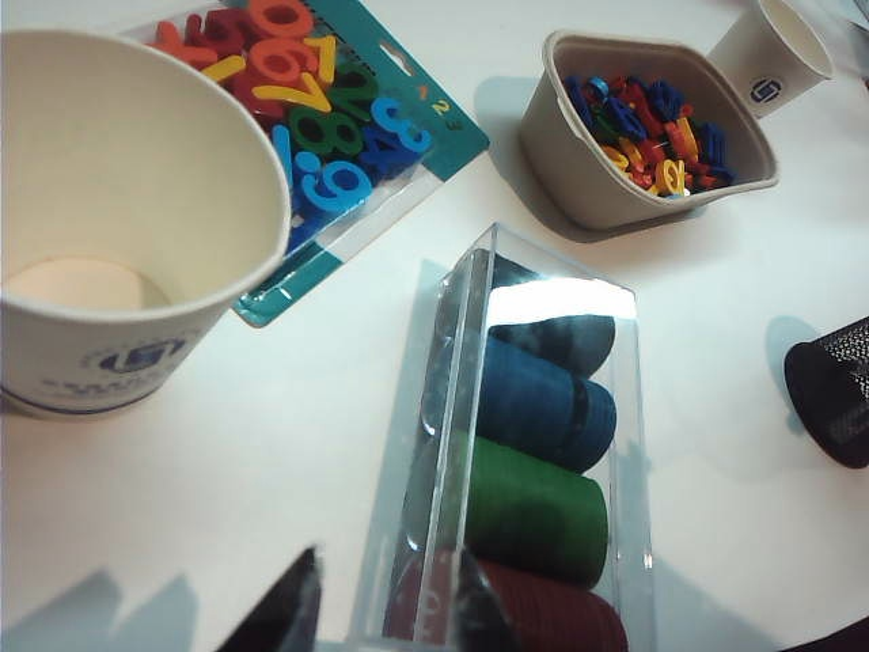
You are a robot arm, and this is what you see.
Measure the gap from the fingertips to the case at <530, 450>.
0.128 meters
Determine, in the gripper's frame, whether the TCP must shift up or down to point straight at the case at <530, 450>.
down
